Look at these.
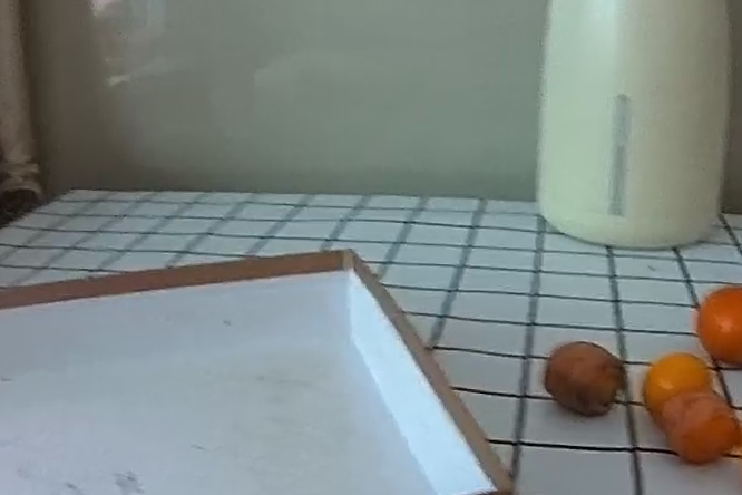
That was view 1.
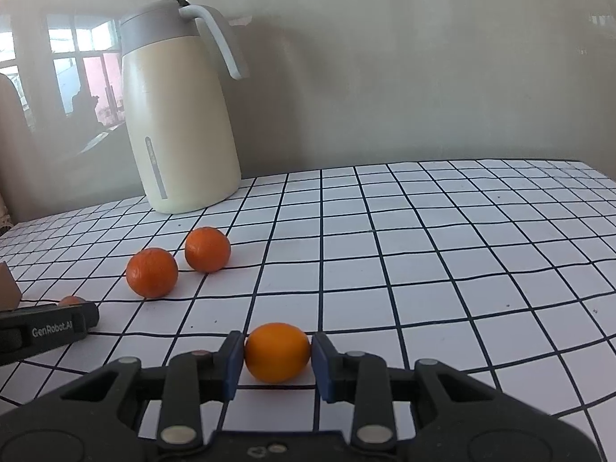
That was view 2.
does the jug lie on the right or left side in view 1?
right
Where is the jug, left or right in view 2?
left
